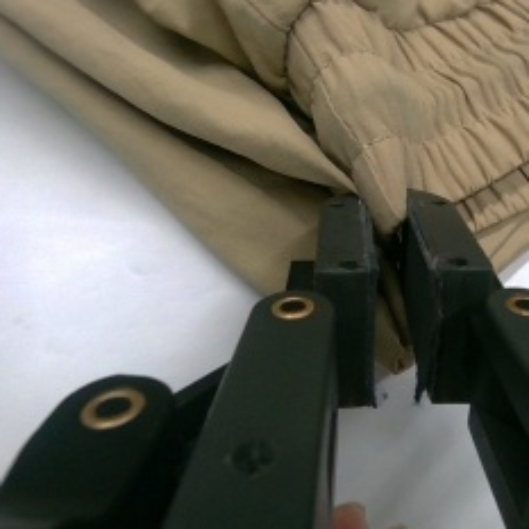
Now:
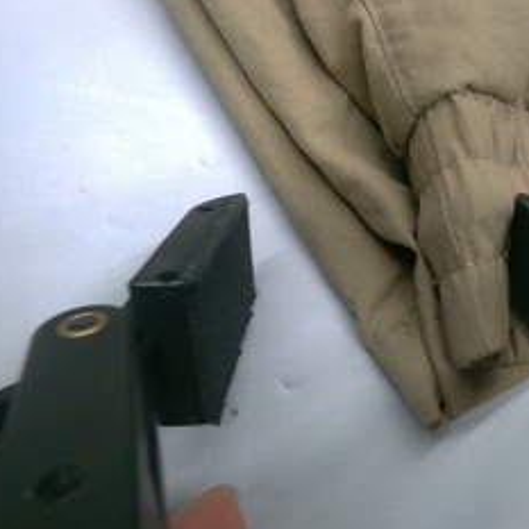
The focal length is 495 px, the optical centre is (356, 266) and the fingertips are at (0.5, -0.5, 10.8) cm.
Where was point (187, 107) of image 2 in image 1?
[117, 216]
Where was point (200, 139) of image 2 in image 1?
[131, 247]
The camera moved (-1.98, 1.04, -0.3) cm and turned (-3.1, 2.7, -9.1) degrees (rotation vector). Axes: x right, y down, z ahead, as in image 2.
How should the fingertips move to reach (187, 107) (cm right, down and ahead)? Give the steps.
Match in image 1: (117, 216)
Lens distortion: small
With the camera's turn undone = (117, 216) rotated by (3.1, -2.7, 9.1) degrees = (99, 147)
Shift in x = 99 - 187 = -88 px
Pixels from centre = 99 - 356 = -257 px
Depth = (focal length * move right - pixels from centre * move ahead) / shift = (495 * (-1.98) - (-257) * (-0.3)) / (-88) = (-980.1 - 77.1) / (-88) = -1057.2 / (-88) = 12.0 cm
Right of the camera = (x - centre x) * depth / focal length = (187 - 356) * 12.0 / 495 = -4.1 cm
Down from the camera = (y - centre y) * depth / focal length = (107 - 266) * 12.0 / 495 = -3.9 cm
From the fingertips = (right, down, depth) - fingertips = (-4.1, -3.9, 12.0) - (0.5, -0.5, 10.8) = (-4.6, -3.4, 1.2) cm
Between the fingers? no
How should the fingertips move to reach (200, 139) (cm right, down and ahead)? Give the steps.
Match in image 1: (131, 247)
Lens distortion: small
With the camera's turn undone = (131, 247) rotated by (3.1, -2.7, 9.1) degrees = (109, 181)
Shift in x = 109 - 200 = -91 px
Pixels from centre = 109 - 356 = -247 px
Depth = (focal length * move right - pixels from centre * move ahead) / shift = (495 * (-1.98) - (-247) * (-0.3)) / (-91) = (-980.1 - 74.1) / (-91) = -1054.2 / (-91) = 11.6 cm
Right of the camera = (x - centre x) * depth / focal length = (200 - 356) * 11.6 / 495 = -3.7 cm
Down from the camera = (y - centre y) * depth / focal length = (139 - 266) * 11.6 / 495 = -3.0 cm
From the fingertips = (right, down, depth) - fingertips = (-3.7, -3.0, 11.6) - (0.5, -0.5, 10.8) = (-4.2, -2.5, 0.8) cm
Between the fingers? no
